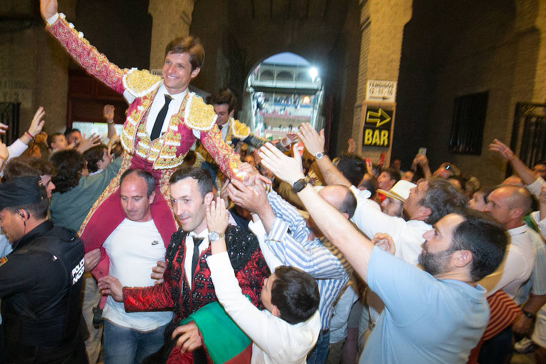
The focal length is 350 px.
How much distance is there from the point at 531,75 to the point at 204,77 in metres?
7.22

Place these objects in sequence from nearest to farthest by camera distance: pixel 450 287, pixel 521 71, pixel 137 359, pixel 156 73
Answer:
pixel 450 287
pixel 137 359
pixel 156 73
pixel 521 71

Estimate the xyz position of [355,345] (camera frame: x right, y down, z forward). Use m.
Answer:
(0.72, 1.48, 3.39)

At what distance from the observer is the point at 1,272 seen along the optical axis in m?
1.60

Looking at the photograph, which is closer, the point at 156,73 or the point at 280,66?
the point at 156,73

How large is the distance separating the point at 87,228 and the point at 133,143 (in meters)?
0.70

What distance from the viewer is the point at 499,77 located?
29.1 feet

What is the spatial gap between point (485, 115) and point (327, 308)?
923 cm

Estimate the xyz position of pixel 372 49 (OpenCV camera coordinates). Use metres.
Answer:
(1.80, -2.47, 6.72)

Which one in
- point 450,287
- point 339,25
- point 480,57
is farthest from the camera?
point 339,25

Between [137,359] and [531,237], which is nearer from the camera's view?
[137,359]

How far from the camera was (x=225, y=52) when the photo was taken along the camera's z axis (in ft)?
36.0

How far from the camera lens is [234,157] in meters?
2.36

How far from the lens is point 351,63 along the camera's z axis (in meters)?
10.8

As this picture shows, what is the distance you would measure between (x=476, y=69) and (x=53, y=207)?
1065 centimetres

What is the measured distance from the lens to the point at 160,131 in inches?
102

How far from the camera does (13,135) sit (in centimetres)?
720

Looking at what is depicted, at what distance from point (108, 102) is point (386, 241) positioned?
8259 mm

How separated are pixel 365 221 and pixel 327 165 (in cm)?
57

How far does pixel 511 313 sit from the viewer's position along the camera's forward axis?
266 cm

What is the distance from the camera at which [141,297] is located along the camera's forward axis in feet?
7.30

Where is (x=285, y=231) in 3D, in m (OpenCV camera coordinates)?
(0.06, 0.28, 2.07)

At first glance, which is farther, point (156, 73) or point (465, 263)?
point (156, 73)
